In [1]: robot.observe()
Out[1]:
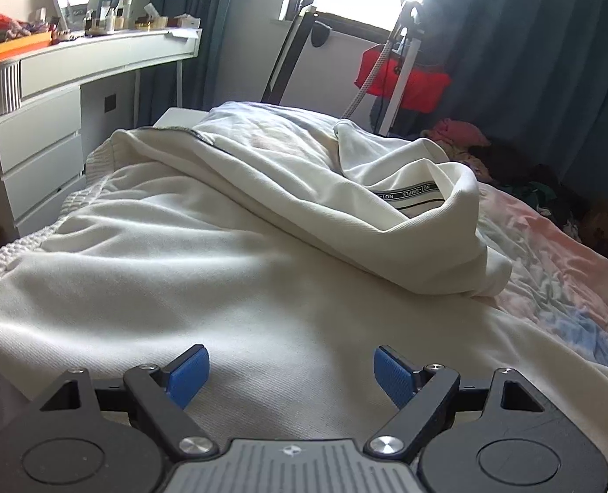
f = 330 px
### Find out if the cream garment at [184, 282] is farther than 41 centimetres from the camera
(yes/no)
No.

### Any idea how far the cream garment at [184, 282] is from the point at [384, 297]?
Roughly 16 centimetres.

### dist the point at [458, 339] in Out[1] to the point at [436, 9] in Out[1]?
Roughly 160 centimetres.

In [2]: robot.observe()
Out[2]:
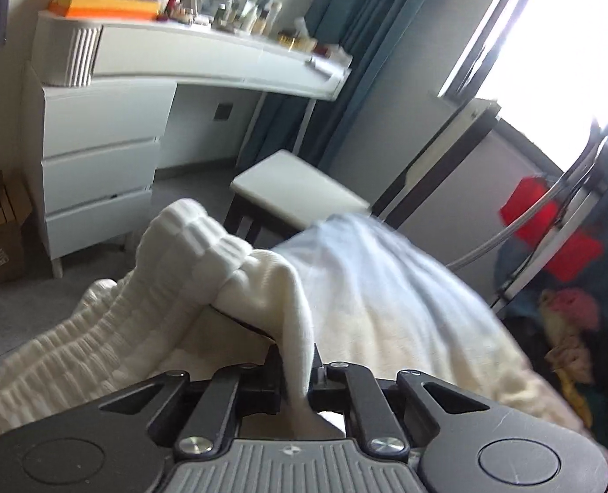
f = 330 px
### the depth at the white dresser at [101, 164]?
Roughly 76 centimetres.

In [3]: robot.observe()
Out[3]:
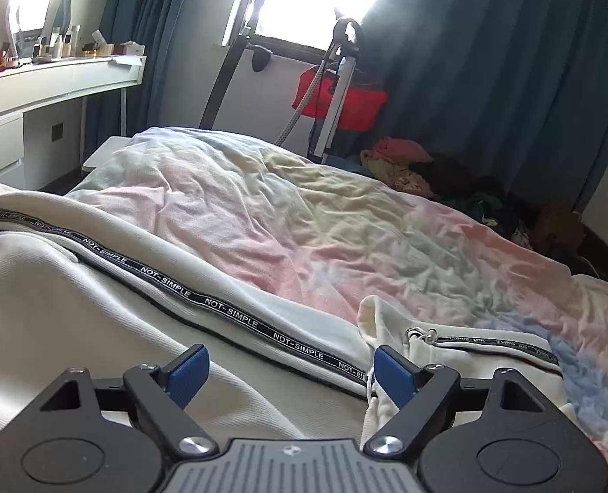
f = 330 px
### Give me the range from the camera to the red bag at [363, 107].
Roughly 121 centimetres.

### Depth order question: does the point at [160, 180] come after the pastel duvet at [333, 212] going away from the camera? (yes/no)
No.

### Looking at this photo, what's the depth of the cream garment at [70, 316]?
Roughly 17 centimetres.

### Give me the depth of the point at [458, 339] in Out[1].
Roughly 27 centimetres.

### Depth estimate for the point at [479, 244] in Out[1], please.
Roughly 29 centimetres.

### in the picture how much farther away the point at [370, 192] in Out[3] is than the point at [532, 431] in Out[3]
Roughly 58 centimetres.

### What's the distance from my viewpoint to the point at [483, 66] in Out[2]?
Roughly 119 centimetres.

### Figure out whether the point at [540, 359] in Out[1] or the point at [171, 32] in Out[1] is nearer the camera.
The point at [540, 359] in Out[1].

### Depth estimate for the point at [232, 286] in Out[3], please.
Roughly 25 centimetres.

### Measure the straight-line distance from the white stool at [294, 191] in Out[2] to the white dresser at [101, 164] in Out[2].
Roughly 58 centimetres.

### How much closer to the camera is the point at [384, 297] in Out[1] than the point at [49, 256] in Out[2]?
51 centimetres.

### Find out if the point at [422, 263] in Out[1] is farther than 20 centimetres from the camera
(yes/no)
Yes.

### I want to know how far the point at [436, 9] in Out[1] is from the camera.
Roughly 117 centimetres.

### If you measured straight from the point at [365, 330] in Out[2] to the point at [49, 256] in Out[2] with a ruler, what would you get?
Roughly 97 centimetres.

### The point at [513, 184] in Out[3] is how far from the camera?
Roughly 159 centimetres.

